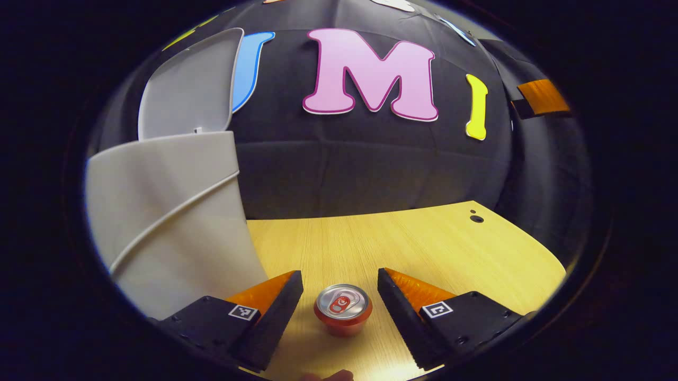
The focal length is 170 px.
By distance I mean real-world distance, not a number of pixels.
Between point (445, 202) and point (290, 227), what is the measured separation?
0.539 metres

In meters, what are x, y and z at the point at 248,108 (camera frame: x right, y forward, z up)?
(-0.208, 0.298, 0.225)

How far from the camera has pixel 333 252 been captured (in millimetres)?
368

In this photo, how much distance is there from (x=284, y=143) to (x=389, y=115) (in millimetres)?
259

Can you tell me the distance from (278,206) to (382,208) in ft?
1.026

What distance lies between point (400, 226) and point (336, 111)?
38.1 cm

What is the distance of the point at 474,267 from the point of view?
0.875ft

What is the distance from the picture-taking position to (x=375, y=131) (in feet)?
1.230

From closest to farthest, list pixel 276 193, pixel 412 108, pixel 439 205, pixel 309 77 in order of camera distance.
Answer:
1. pixel 309 77
2. pixel 412 108
3. pixel 276 193
4. pixel 439 205

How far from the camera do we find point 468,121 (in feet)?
1.200

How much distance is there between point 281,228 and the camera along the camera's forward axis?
1.490ft

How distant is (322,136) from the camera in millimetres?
367

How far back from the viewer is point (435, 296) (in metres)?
0.078

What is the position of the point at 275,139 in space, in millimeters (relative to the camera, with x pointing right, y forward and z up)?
(-148, 354, 145)

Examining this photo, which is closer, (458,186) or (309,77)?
(309,77)

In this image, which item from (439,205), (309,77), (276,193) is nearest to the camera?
(309,77)

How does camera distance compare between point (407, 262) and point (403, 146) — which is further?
point (403, 146)

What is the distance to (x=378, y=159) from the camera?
41.8cm

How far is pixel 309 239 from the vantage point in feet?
1.340

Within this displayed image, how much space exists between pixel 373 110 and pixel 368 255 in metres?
0.376

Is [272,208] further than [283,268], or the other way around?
[272,208]

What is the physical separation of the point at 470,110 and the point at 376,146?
1.171 feet

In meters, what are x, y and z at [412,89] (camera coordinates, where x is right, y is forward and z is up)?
(0.180, 0.315, 0.297)
